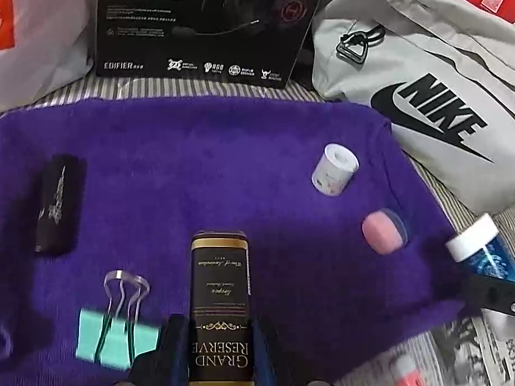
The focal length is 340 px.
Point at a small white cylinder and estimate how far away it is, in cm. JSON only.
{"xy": [337, 164], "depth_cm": 24.4}
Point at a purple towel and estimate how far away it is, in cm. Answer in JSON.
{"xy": [173, 169], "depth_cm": 24.7}
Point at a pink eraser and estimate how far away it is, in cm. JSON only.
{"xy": [386, 234], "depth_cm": 23.3}
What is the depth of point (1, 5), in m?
0.153
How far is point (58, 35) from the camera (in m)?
0.229
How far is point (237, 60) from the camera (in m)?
0.319
